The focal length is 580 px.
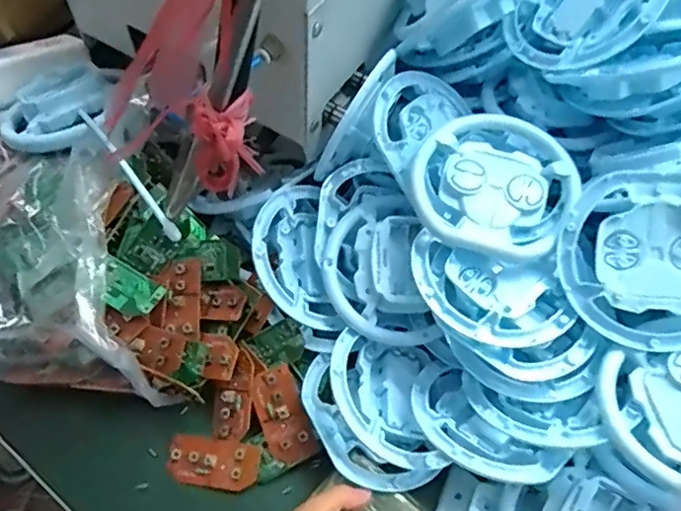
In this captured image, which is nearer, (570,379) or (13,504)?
(570,379)

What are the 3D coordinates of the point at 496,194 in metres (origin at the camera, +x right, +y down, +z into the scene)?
(0.095, -0.037, 0.354)

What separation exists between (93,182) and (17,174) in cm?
8.0

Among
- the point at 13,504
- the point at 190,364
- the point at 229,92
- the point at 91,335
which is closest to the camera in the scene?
the point at 229,92

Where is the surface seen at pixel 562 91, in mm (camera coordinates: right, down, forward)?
(155, -115, 405)

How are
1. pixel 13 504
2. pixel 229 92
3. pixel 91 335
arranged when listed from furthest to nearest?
pixel 13 504
pixel 91 335
pixel 229 92

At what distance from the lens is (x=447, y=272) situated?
1.154 ft

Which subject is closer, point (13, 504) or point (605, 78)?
point (605, 78)

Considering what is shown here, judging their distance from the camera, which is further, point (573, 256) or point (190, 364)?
point (190, 364)

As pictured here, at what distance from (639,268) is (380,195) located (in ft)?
0.572

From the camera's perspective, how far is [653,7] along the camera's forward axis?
0.358 m

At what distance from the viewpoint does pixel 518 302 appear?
340 mm

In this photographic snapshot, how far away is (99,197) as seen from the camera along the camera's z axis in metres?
0.370

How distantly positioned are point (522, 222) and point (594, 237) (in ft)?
0.137

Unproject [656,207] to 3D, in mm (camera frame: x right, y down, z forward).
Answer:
(181, -27, 332)

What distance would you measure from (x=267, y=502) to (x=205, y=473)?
0.044 meters

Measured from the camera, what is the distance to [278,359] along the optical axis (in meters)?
0.395

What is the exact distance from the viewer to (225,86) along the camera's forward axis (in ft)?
0.701

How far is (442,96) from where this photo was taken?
41.8cm

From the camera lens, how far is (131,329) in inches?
15.11

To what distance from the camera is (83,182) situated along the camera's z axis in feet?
1.193

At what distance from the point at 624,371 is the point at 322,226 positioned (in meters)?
0.208

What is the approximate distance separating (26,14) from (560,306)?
1.569 feet
